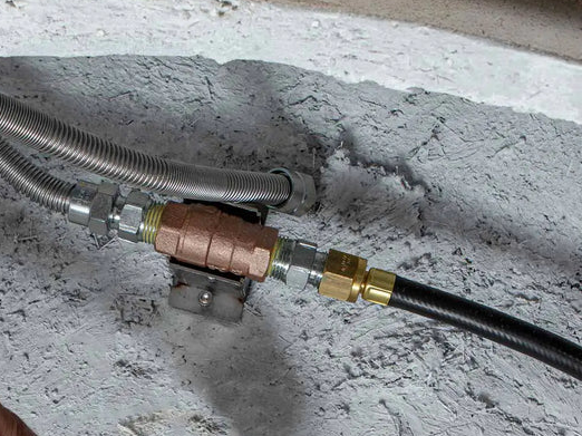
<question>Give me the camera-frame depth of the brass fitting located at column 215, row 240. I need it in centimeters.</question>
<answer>The brass fitting located at column 215, row 240 sits about 56.4 centimeters away.</answer>
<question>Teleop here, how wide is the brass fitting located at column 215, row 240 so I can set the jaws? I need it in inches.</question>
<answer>0.8 inches wide.</answer>
